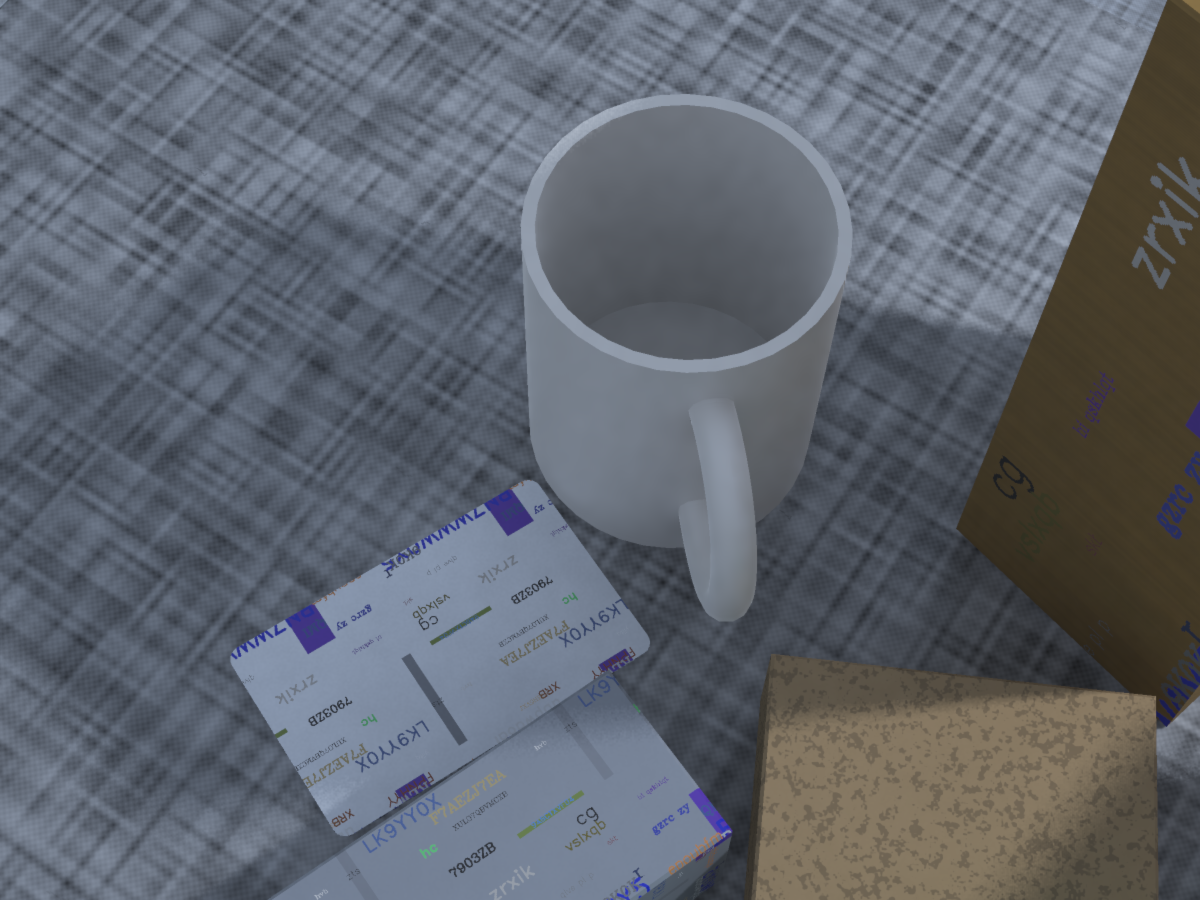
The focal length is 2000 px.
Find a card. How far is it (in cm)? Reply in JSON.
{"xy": [437, 655], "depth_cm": 47.3}
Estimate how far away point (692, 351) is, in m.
0.507
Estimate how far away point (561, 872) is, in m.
0.410
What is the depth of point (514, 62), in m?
0.554
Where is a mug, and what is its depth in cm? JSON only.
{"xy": [681, 279], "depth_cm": 50.4}
